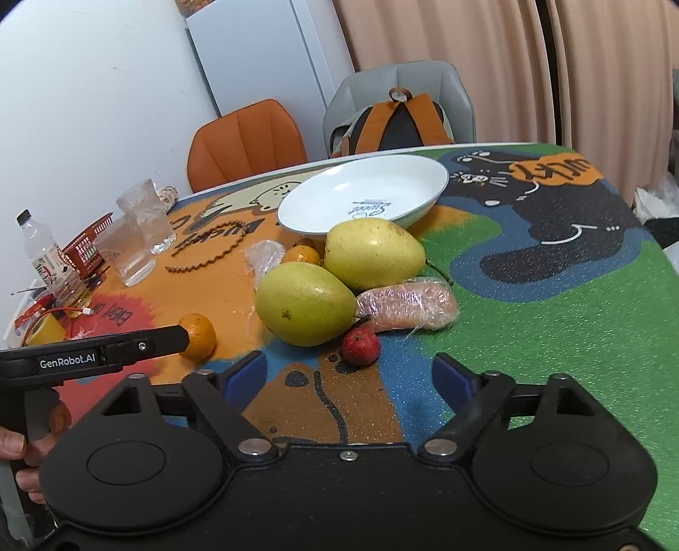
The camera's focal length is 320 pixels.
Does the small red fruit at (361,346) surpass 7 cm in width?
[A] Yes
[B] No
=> B
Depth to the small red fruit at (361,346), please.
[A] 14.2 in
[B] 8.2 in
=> B
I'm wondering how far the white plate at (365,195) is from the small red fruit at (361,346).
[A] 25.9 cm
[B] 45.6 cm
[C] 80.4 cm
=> A
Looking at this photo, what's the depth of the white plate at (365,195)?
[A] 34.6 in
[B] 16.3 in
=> B
